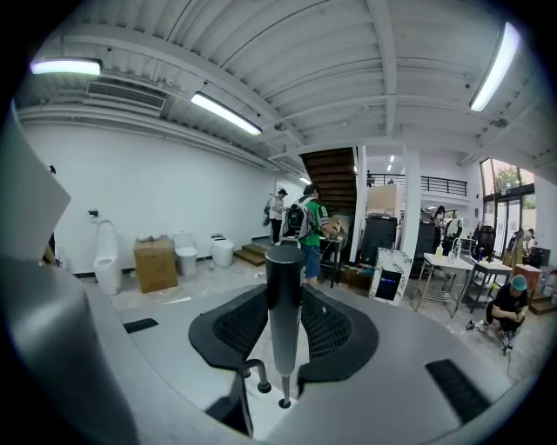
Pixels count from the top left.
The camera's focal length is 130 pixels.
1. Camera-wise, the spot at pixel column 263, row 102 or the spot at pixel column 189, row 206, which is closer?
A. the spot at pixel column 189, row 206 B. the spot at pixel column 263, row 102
B
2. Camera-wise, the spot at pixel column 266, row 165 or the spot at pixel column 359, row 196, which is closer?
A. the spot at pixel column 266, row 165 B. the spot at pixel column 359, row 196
B
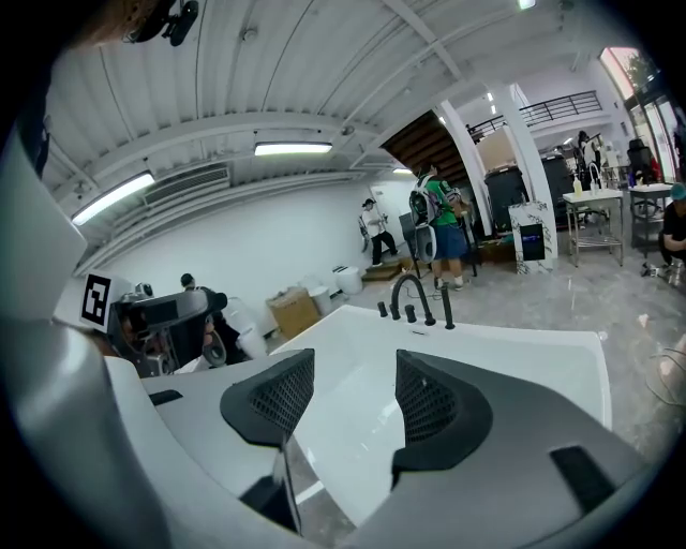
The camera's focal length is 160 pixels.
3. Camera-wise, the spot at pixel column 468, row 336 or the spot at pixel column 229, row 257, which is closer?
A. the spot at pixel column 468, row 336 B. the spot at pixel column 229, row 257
A
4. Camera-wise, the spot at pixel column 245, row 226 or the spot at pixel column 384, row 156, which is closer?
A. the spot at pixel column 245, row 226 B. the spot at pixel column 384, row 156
A
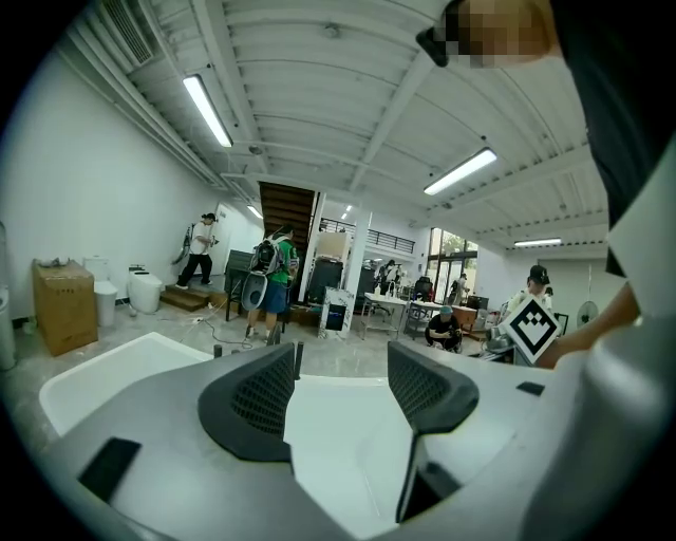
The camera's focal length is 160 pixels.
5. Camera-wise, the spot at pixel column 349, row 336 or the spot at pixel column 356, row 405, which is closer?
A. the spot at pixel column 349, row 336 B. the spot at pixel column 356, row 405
B
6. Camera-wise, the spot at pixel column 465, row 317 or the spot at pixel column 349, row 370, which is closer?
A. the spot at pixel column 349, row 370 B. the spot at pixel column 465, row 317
A
